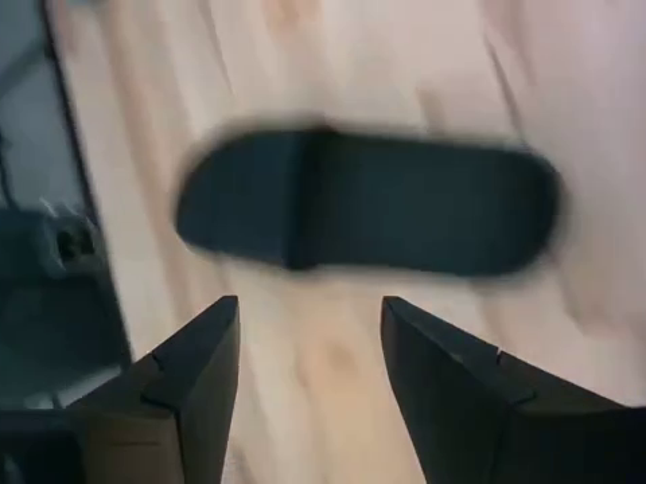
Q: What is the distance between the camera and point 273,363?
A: about 13.3 inches
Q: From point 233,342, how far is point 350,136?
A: about 8.1 inches
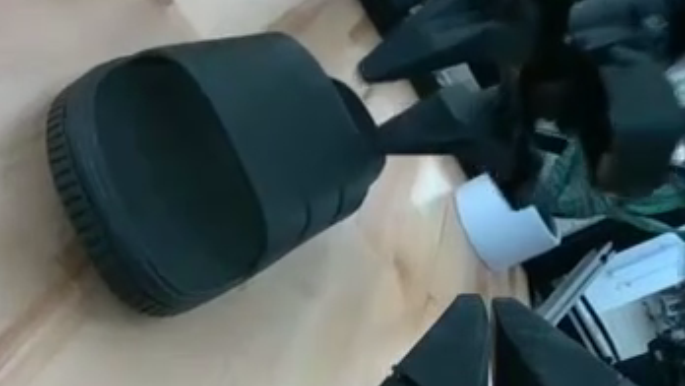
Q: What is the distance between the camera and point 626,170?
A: about 10.8 inches
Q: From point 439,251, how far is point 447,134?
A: about 9.4 inches
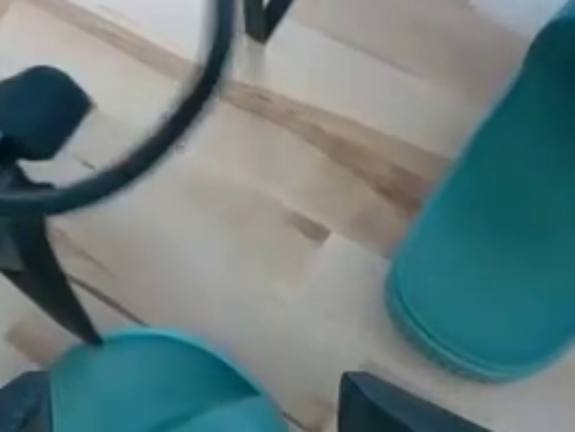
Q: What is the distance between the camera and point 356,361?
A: about 13.0 inches
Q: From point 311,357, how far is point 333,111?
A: about 4.8 inches
